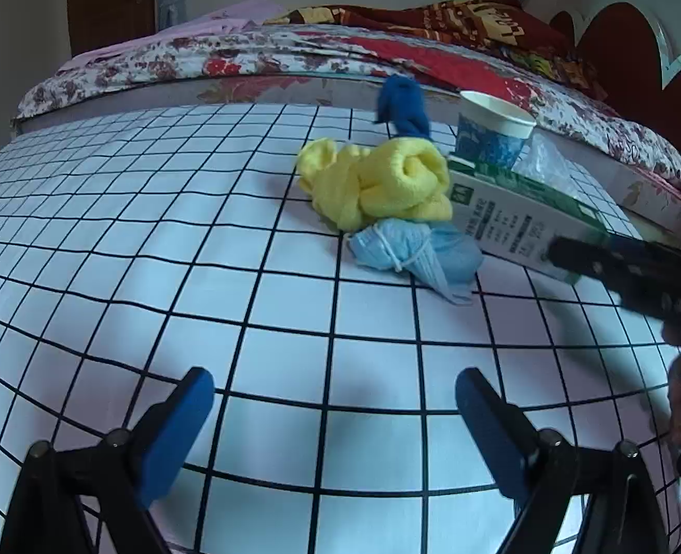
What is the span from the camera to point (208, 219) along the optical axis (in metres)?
0.214

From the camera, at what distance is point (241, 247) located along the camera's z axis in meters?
0.198

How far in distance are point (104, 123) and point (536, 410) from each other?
2.004ft

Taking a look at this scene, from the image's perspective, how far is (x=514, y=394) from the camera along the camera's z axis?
14.1 cm

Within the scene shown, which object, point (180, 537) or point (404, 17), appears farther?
point (404, 17)

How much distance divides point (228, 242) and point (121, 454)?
159mm

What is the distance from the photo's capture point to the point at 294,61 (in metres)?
0.405

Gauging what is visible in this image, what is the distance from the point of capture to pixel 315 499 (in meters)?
0.105

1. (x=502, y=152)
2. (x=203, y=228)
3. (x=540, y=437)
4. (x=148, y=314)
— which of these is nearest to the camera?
(x=540, y=437)

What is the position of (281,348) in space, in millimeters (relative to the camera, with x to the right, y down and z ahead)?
(-29, 35, 152)

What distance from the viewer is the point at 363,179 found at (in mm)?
173

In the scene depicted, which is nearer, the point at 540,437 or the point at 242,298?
the point at 540,437

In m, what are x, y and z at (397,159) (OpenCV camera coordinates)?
(0.029, -0.059, 0.152)

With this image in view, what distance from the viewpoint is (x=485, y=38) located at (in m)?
0.930

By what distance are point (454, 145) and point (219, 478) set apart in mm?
390

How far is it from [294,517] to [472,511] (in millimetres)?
76

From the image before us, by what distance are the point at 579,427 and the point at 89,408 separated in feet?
0.857

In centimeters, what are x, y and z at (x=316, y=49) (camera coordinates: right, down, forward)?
(-3.4, -35.3, 40.0)

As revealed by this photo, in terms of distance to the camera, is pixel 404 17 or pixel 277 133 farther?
pixel 404 17

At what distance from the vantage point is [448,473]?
0.376 ft

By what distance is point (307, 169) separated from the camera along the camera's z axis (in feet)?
0.676

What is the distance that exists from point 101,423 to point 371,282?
6.64 inches

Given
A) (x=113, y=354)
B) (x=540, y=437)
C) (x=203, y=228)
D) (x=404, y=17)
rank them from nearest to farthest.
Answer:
(x=540, y=437) → (x=113, y=354) → (x=203, y=228) → (x=404, y=17)
